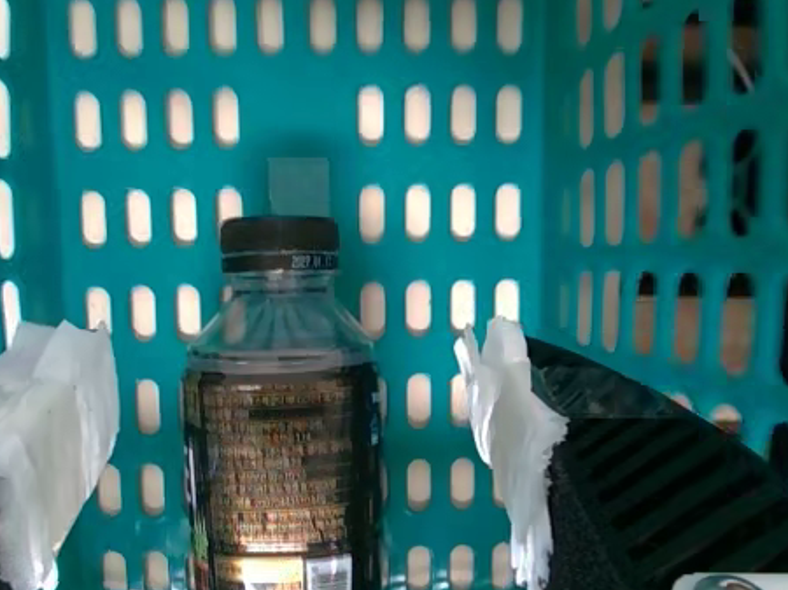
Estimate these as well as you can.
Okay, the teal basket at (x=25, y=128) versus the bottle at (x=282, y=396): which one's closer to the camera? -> bottle
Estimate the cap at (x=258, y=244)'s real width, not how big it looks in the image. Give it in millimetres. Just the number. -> 16
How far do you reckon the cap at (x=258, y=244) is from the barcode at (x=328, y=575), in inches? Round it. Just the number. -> 4
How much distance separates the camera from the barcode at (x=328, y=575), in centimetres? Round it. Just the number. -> 22
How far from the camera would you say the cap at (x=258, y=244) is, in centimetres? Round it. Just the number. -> 22
